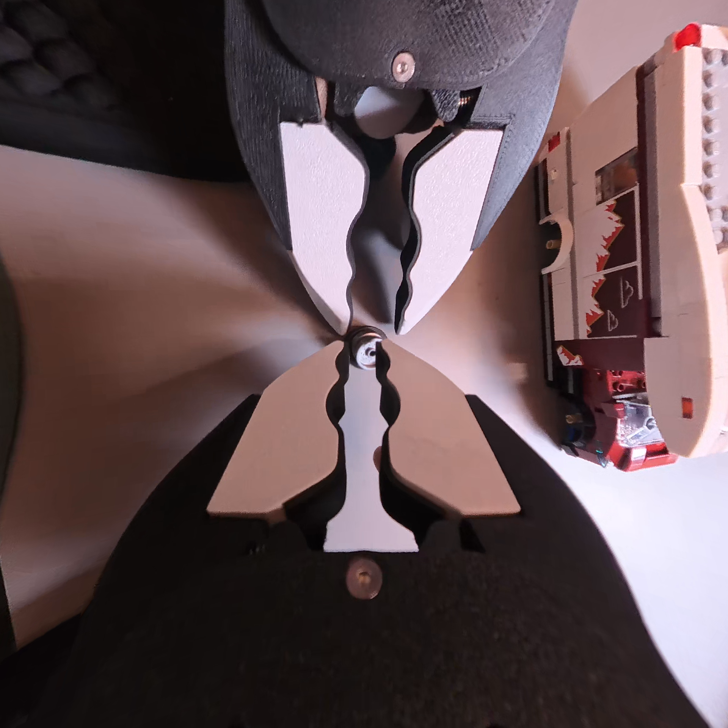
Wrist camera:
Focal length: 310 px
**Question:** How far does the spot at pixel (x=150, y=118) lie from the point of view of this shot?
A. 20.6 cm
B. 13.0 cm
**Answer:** B

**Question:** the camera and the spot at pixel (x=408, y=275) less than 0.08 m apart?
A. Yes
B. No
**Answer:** B

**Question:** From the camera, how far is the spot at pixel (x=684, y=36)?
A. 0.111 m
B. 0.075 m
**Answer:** A

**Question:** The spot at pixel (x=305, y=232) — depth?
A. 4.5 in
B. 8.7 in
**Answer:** A

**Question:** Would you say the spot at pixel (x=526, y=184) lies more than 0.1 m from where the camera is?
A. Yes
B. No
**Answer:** A

